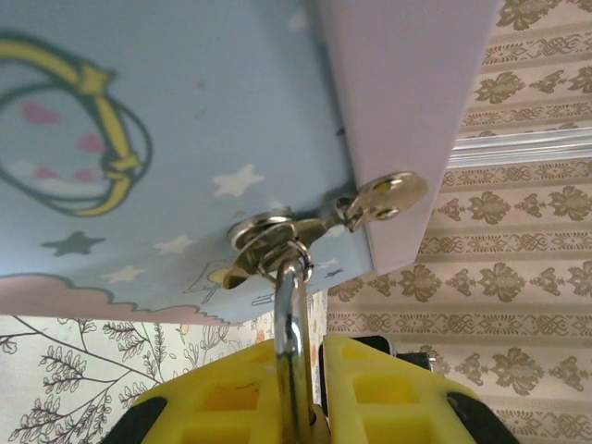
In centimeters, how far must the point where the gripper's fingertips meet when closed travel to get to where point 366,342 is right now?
11.8

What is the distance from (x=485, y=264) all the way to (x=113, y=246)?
67.8 cm

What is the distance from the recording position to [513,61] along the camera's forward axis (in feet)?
1.74

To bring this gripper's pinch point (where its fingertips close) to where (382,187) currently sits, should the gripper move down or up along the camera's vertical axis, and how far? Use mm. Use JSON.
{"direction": "up", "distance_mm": 40}

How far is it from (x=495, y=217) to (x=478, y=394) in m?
0.31

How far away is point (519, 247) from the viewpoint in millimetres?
626

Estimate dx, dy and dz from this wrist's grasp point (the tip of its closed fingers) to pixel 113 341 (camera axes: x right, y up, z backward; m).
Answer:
(-0.075, -0.012, -0.046)

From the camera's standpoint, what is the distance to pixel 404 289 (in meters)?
0.64

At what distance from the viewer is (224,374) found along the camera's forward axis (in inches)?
2.83

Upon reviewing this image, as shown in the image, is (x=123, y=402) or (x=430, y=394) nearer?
(x=430, y=394)

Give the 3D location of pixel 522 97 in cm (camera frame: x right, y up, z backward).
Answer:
(36.9, 20.7, -58.9)

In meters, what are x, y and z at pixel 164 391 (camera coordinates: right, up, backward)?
(-0.025, -0.031, -0.066)

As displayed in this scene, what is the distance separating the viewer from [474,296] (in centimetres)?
61.2

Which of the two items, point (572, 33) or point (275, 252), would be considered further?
point (572, 33)

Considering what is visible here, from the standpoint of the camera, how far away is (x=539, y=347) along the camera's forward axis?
55.9 cm

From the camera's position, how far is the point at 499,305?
596mm

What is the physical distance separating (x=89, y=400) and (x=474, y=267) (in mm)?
633

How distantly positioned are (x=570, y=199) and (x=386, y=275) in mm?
354

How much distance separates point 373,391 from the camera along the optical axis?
0.07 metres

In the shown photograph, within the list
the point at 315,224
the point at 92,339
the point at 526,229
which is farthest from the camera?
the point at 526,229

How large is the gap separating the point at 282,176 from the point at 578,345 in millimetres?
688

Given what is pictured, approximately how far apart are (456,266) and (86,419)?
24.55 inches

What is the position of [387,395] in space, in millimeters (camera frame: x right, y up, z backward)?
(18, -35, -72)

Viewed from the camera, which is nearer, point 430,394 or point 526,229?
point 430,394

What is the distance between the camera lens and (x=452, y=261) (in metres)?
0.64

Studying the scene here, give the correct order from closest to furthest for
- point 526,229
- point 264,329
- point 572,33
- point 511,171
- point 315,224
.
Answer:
point 315,224 → point 264,329 → point 572,33 → point 526,229 → point 511,171

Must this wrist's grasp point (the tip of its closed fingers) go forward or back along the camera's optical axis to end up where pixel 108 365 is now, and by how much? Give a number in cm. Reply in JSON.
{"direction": "forward", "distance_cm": 4.3}
